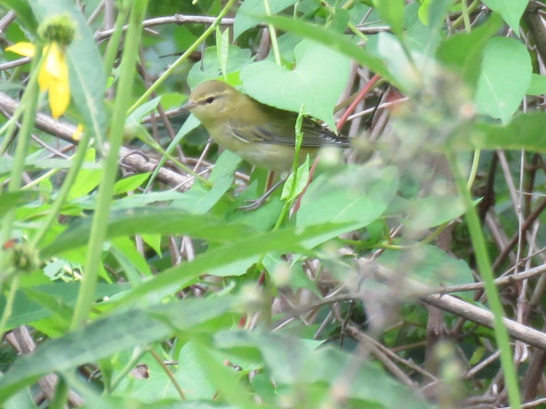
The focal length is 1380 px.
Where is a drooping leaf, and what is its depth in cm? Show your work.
Location: (300, 81)
Endpoints: (242, 84), (346, 79)
Apparent span = √((346 − 242)² + (84 − 79)²) = 104 px
Physical span ≈ 8.5 cm
Depth = focal length × physical span ÷ apparent span = 1380 × 8.5 ÷ 104 = 112.8 cm
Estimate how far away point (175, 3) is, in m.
1.65
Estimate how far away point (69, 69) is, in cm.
73.3
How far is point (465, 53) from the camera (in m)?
0.66
